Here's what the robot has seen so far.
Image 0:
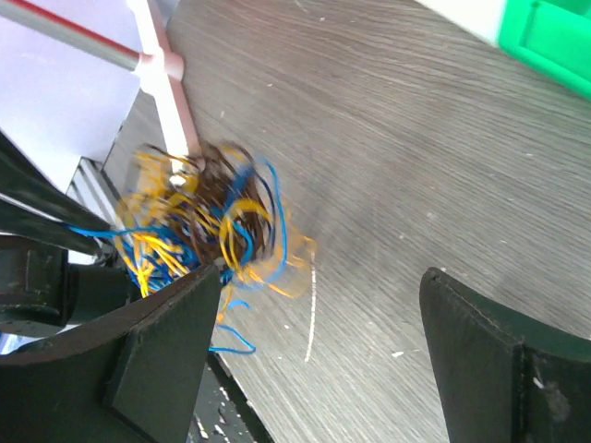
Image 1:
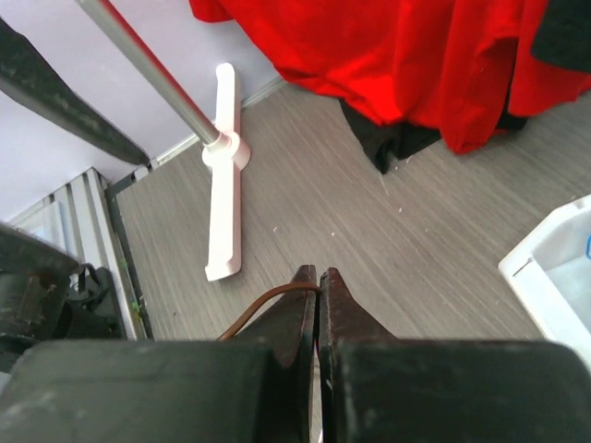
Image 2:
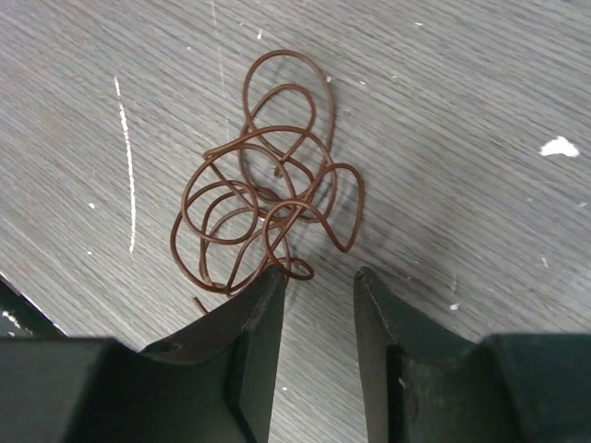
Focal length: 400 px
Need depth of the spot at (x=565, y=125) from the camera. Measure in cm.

Depth: 12.2 cm.

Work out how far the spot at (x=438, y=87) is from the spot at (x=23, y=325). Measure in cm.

23.9 cm or so.

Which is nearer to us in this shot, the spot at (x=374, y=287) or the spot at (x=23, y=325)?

The spot at (x=374, y=287) sits closer.

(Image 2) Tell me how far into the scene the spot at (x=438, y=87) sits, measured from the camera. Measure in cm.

Approximately 13.6 cm.

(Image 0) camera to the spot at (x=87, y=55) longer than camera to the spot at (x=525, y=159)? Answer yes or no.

Yes.

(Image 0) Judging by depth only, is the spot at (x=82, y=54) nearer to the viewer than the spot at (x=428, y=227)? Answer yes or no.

No.

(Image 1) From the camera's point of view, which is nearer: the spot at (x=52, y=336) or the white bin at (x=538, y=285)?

The white bin at (x=538, y=285) is closer to the camera.

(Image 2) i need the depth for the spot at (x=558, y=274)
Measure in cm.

I'd estimate 12.5 cm.

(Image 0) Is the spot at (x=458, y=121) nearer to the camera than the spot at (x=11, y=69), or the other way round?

The nearer one is the spot at (x=458, y=121).

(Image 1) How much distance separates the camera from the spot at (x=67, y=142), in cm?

60.6 cm, roughly.

